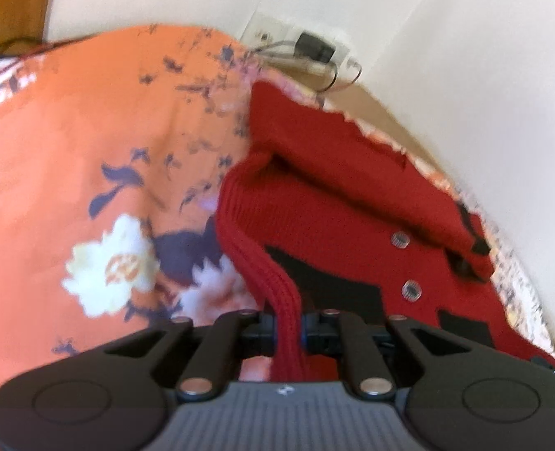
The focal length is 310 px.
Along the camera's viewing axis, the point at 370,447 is 1.6 in out.
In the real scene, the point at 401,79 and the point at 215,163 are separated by 24.5 in, point to point.
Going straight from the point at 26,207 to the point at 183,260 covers 5.0 in.
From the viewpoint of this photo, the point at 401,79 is 26.6 in away.
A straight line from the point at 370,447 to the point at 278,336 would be 2.4 in long.
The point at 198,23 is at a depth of 15.5 in.
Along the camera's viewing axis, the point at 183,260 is 8.2 in out.
